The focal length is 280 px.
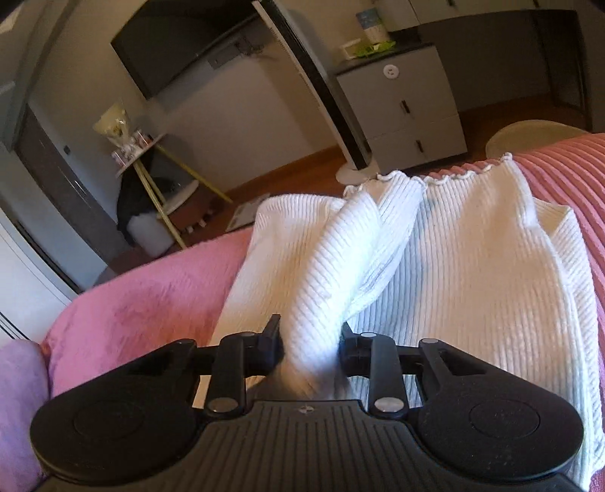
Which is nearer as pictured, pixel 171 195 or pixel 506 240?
pixel 506 240

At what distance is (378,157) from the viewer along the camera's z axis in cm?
112.8

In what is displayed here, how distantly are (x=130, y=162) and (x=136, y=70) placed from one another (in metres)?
0.618

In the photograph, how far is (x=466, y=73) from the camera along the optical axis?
105.6 cm

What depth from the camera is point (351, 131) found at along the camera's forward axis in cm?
124.0

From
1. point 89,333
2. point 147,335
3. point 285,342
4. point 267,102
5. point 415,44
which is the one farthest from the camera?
point 267,102

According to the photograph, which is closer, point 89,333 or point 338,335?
point 338,335

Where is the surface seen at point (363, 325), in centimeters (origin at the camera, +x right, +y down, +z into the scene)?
(2.8, 3.6, 14.5)

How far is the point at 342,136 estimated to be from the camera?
4.100 feet

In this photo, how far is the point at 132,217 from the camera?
5.793 feet

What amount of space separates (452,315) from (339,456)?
0.397ft

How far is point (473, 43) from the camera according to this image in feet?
3.002

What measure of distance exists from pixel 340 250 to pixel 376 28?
4.383 ft

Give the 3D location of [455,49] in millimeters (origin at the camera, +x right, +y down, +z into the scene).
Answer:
(720, -1026, 976)

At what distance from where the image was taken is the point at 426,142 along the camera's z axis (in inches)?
40.51

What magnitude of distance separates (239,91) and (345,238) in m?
1.666

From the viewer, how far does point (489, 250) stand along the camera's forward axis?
0.491 feet

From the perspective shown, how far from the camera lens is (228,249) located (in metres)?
0.348

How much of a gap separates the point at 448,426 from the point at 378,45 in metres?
1.240

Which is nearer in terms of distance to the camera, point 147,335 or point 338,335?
point 338,335

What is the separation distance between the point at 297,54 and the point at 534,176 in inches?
46.30

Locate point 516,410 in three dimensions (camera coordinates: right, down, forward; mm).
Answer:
(47, 35, 44)

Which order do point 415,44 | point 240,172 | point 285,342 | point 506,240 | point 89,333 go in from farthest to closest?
point 240,172, point 415,44, point 89,333, point 506,240, point 285,342
